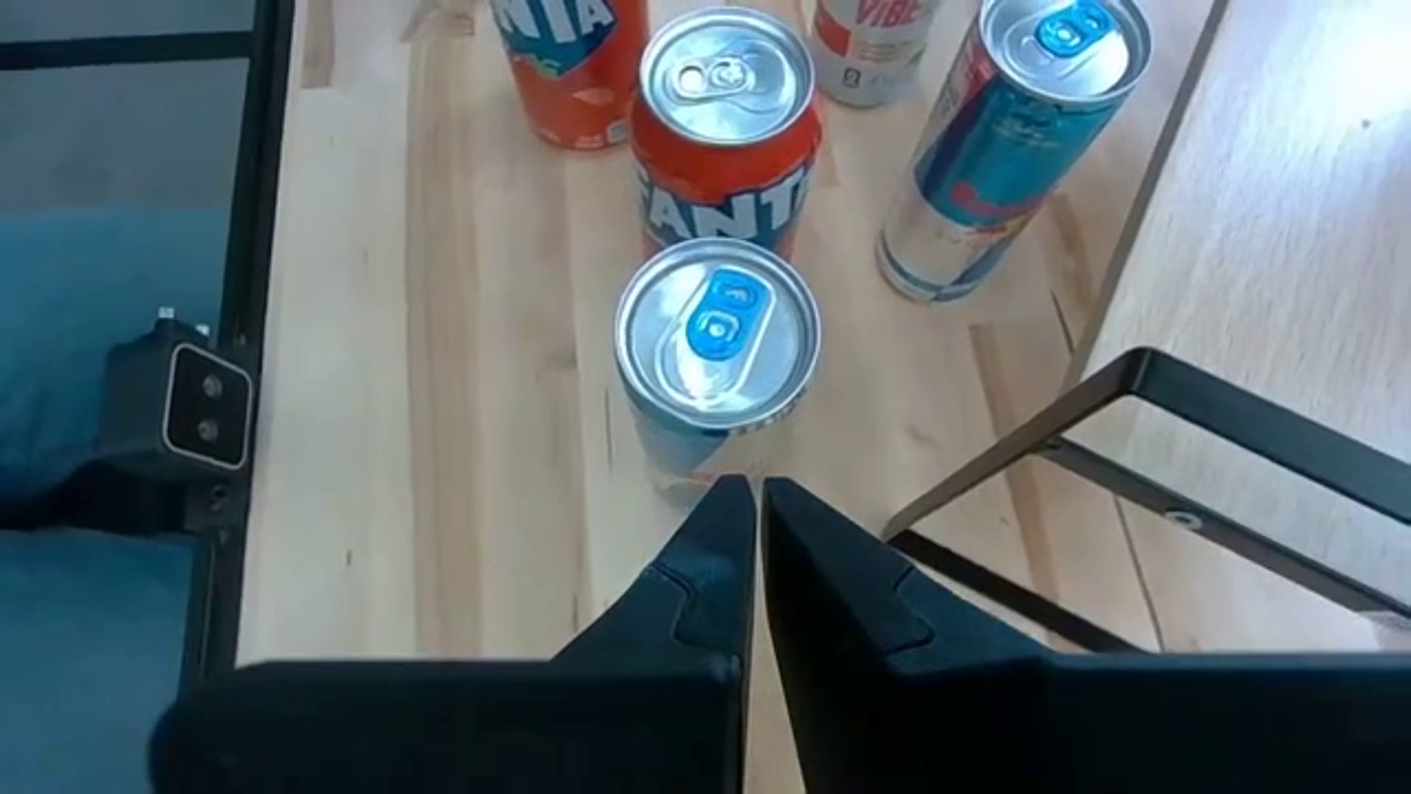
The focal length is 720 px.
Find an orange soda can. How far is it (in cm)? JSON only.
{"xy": [576, 40], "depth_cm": 28.5}
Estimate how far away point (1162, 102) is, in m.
0.37
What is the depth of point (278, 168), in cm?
35.1
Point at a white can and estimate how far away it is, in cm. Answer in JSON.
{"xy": [889, 47], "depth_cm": 32.8}
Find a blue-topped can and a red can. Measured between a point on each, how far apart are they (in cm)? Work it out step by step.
Blue-topped can: at (1054, 54), depth ≈ 21.1 cm
Red can: at (728, 122), depth ≈ 21.5 cm
Gap in the image plane ≈ 9.9 cm
Depth gap = 21.5 - 21.1 = 0.4 cm
Total distance = sqrt(gap in the image plane^2 + depth gap^2) = sqrt(9.9^2 + 0.4^2) = 9.9 cm
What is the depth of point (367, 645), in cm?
28.0
